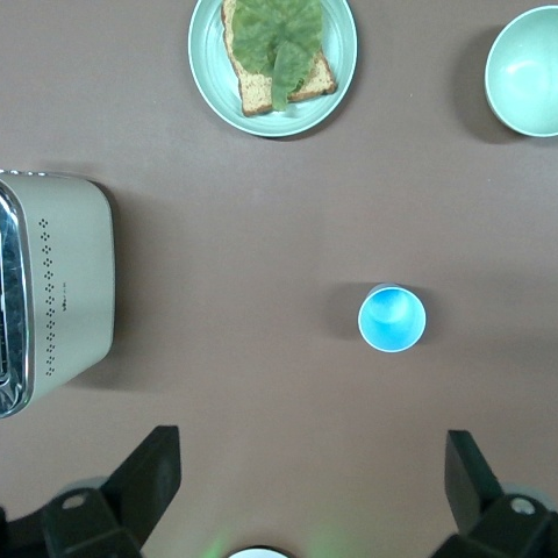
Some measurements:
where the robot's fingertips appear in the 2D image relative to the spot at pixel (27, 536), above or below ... above
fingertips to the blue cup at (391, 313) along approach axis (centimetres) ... 42.5
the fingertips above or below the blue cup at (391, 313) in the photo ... below
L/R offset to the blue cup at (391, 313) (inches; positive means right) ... 2.9
